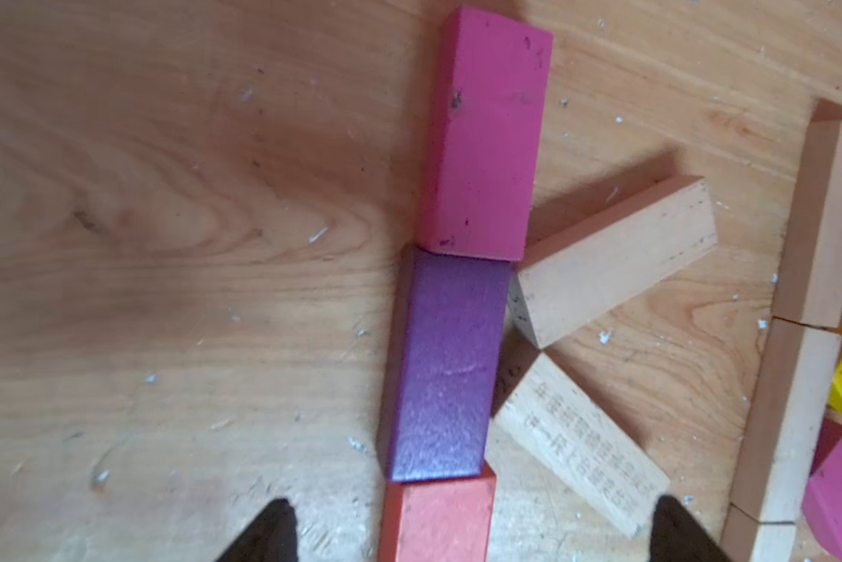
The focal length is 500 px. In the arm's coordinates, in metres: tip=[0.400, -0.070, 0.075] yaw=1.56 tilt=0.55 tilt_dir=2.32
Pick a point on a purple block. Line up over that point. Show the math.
Purple block: pixel (446, 366)
Going straight down, the gripper lands at: (407, 425)
Gap right in the image ≈ 0.011 m
Gap up in the image ≈ 0.014 m
Image right, in the arm's axes = (cos(yaw), sin(yaw)) = (cos(1.56), sin(1.56)) = (0.011, 1.000)
Image up, in the arm's axes = (-sin(yaw), cos(yaw)) = (-1.000, 0.011)
Move = gap right × image right + gap up × image up = 0.011 × (0.011, 1.000) + 0.014 × (-1.000, 0.011) = (-0.014, 0.011) m
Target = tip + move = (0.400, -0.070) + (-0.014, 0.011) = (0.386, -0.059) m
Length of the move = √((-0.014)² + 0.011²) = 0.018 m
Lined up already (within 0.02 m)? 0.018 < 0.02, so yes
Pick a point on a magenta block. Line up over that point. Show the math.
Magenta block: pixel (484, 136)
Going straight down, the gripper lands at: (407, 425)
Gap right in the image ≈ 0.022 m
Gap up in the image ≈ 0.072 m
Image right, in the arm's axes = (cos(yaw), sin(yaw)) = (cos(1.56), sin(1.56)) = (0.011, 1.000)
Image up, in the arm's axes = (-sin(yaw), cos(yaw)) = (-1.000, 0.011)
Move = gap right × image right + gap up × image up = 0.022 × (0.011, 1.000) + 0.072 × (-1.000, 0.011) = (-0.072, 0.023) m
Target = tip + move = (0.400, -0.070) + (-0.072, 0.023) = (0.328, -0.047) m
Length of the move = √((-0.072)² + 0.023²) = 0.076 m
Lined up already (within 0.02 m)? 0.076 ≥ 0.02, so no
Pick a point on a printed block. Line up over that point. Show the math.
Printed block: pixel (577, 442)
Going straight down, the gripper lands at: (407, 425)
Gap right in the image ≈ 0.054 m
Gap up in the image ≈ -0.015 m
Image right, in the arm's axes = (cos(yaw), sin(yaw)) = (cos(1.56), sin(1.56)) = (0.011, 1.000)
Image up, in the arm's axes = (-sin(yaw), cos(yaw)) = (-1.000, 0.011)
Move = gap right × image right + gap up × image up = 0.054 × (0.011, 1.000) + (-0.015) × (-1.000, 0.011) = (0.016, 0.054) m
Target = tip + move = (0.400, -0.070) + (0.016, 0.054) = (0.416, -0.016) m
Length of the move = √(0.016² + 0.054²) = 0.056 m
Lined up already (within 0.02 m)? 0.056 ≥ 0.02, so no
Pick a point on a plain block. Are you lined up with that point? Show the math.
Plain block: pixel (615, 261)
Going straight down, the gripper lands at: (407, 425)
Gap right in the image ≈ 0.067 m
Gap up in the image ≈ 0.039 m
Image right, in the arm's axes = (cos(yaw), sin(yaw)) = (cos(1.56), sin(1.56)) = (0.011, 1.000)
Image up, in the arm's axes = (-sin(yaw), cos(yaw)) = (-1.000, 0.011)
Move = gap right × image right + gap up × image up = 0.067 × (0.011, 1.000) + 0.039 × (-1.000, 0.011) = (-0.038, 0.067) m
Target = tip + move = (0.400, -0.070) + (-0.038, 0.067) = (0.362, -0.003) m
Length of the move = √((-0.038)² + 0.067²) = 0.077 m
Lined up (within 0.02 m)? 0.077 ≥ 0.02, so no
